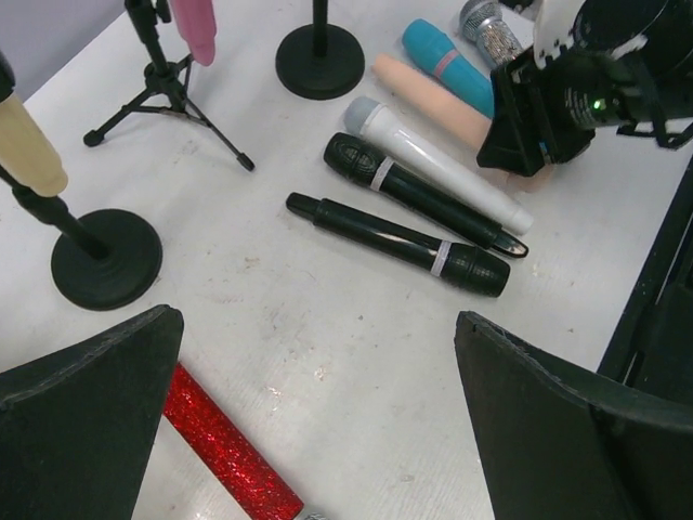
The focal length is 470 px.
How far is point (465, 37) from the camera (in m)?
0.599
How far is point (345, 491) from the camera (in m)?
0.417
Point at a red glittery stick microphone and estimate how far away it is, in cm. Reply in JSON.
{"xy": [249, 479], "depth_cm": 38.6}
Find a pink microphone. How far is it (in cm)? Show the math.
Location: (198, 24)
Edge pixels: (181, 34), (215, 28)
Span in pixels = √((215 − 181)² + (34 − 28)²) = 35 px
Physical span ≈ 2.8 cm
Depth = focal length × physical span ÷ span in pixels = 470 × 2.8 ÷ 35 = 37.6 cm
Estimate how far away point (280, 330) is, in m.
0.467
